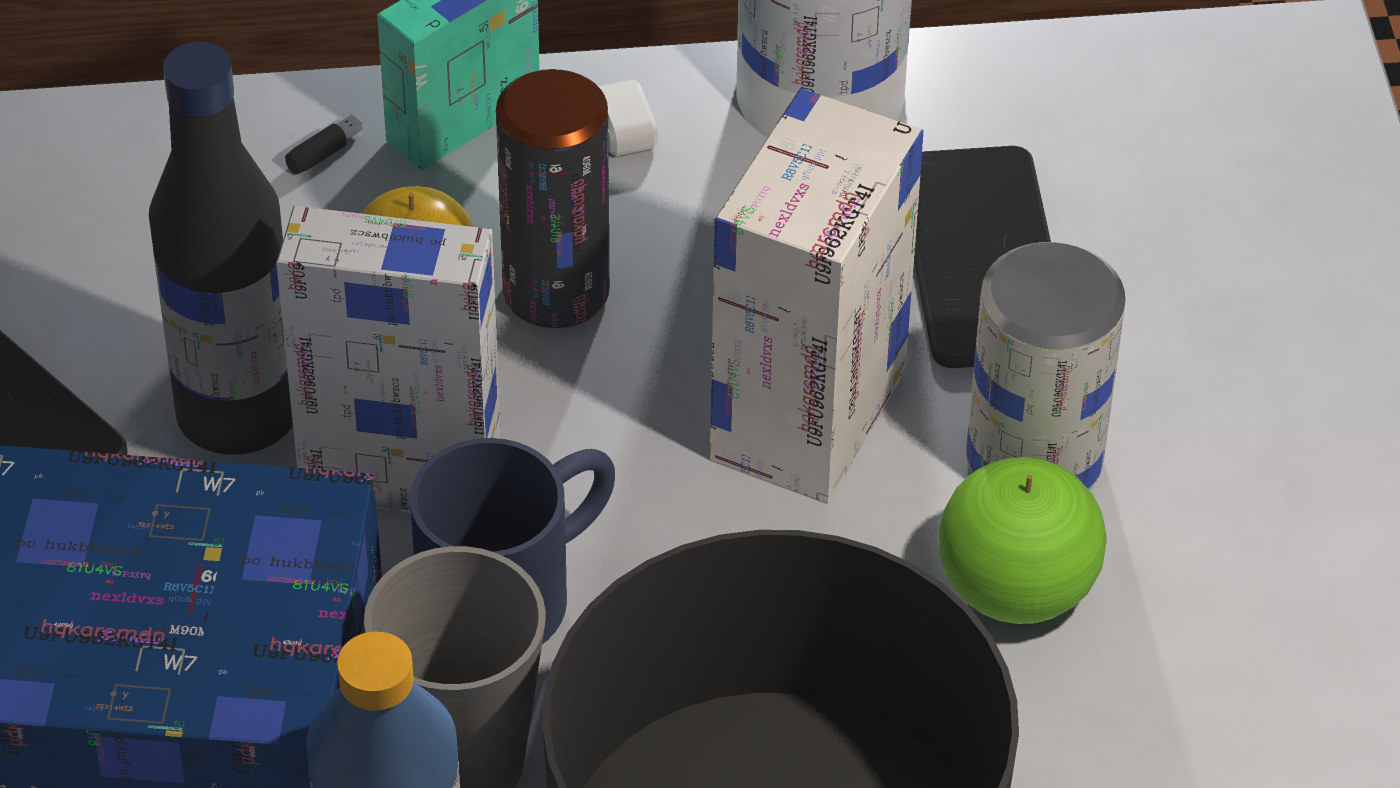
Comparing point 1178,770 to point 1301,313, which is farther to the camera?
point 1301,313

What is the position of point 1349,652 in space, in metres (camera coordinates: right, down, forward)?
(0.300, 0.119, 1.839)

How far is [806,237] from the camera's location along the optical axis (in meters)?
1.77

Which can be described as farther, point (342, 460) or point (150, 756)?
point (342, 460)

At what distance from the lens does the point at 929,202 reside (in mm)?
2013

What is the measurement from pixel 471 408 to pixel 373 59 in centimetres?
64.4

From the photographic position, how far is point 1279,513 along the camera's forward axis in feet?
6.21

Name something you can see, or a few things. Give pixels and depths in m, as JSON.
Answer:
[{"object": "box", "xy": [450, 69], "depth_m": 2.000}]

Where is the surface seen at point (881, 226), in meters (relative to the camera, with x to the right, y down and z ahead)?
(0.082, -0.076, 1.810)

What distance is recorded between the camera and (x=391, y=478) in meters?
1.87

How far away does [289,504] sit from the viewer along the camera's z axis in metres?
1.77

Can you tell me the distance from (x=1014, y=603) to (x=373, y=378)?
0.31m

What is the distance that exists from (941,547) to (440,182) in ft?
1.19

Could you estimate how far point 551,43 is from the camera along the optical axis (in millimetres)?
2432

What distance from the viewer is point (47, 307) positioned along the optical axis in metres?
1.97

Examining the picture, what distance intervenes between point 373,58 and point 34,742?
0.81 metres

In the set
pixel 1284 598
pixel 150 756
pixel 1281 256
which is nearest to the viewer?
pixel 150 756

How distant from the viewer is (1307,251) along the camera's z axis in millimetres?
2005
